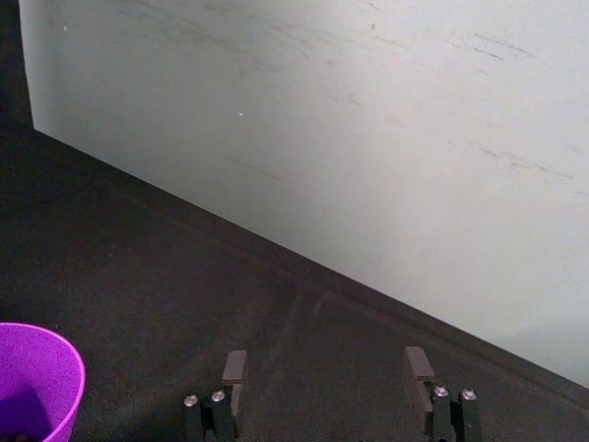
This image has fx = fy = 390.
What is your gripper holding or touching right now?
My gripper isn't holding anything; its fingers are open and empty.

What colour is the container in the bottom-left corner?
Bright purple.

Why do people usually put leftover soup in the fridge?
Keeping it cold slows the growth of bacteria, so it stays safe to eat for longer.

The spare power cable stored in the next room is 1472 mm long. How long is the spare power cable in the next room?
The spare power cable is 1472 mm long.

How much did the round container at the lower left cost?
I can't tell its price from a photo.

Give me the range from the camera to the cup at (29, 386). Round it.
17 centimeters

